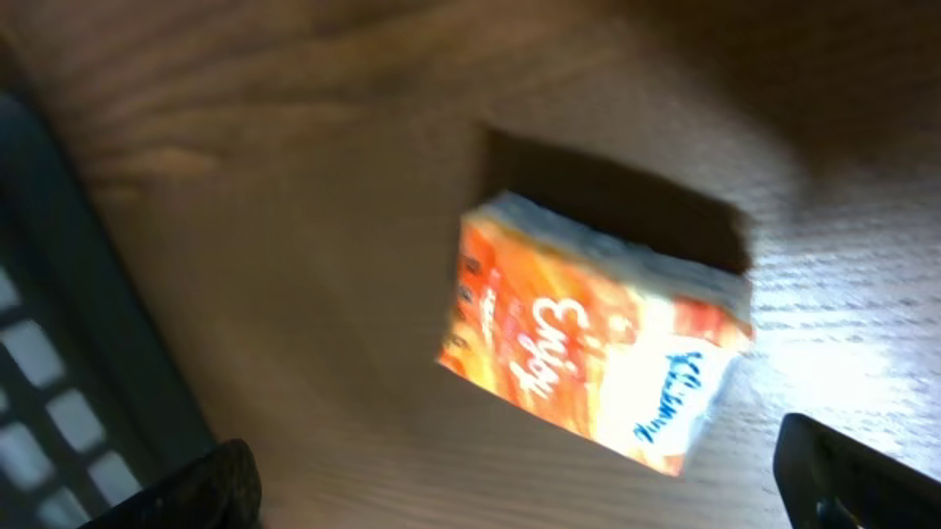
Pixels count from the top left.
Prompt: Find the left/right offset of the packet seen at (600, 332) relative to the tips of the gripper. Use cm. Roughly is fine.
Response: Approximately 2 cm right.

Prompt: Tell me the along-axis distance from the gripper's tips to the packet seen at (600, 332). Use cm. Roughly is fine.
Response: 3 cm forward.

